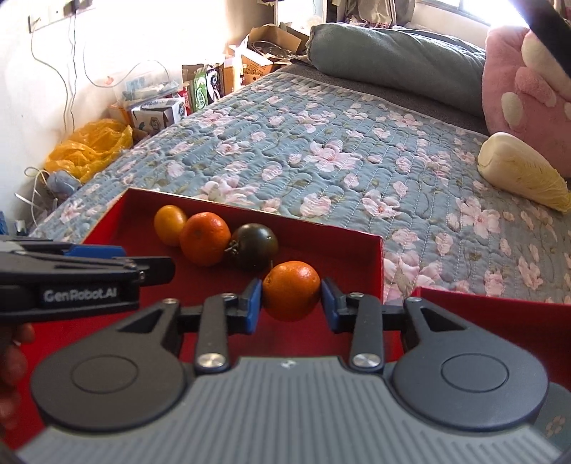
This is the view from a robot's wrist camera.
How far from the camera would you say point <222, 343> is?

Roughly 6.4 centimeters

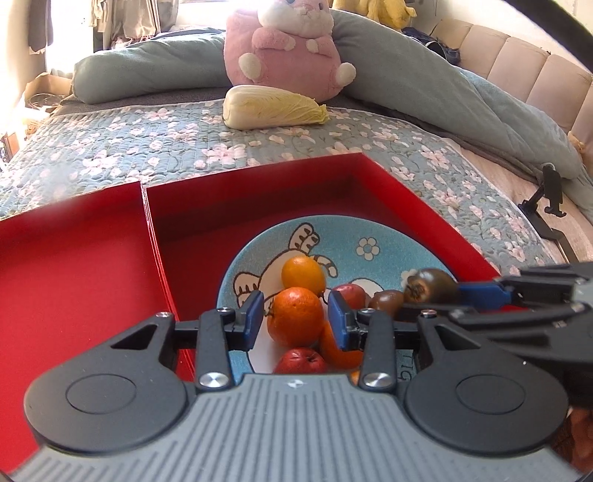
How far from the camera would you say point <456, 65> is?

Roughly 133.3 centimeters

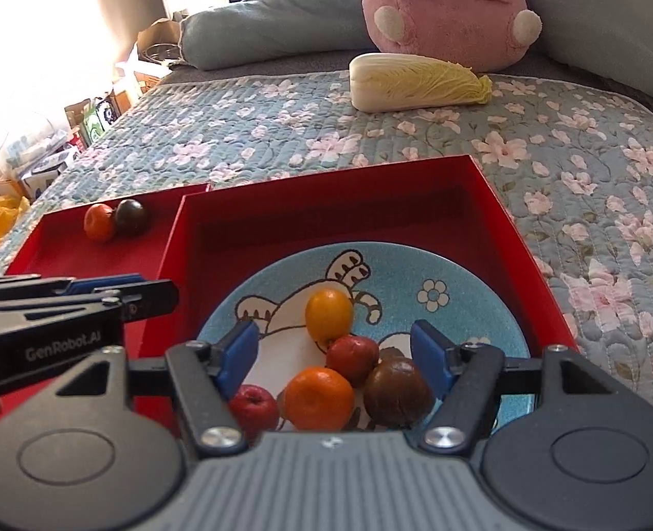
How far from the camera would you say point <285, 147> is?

Roughly 45.2 centimeters

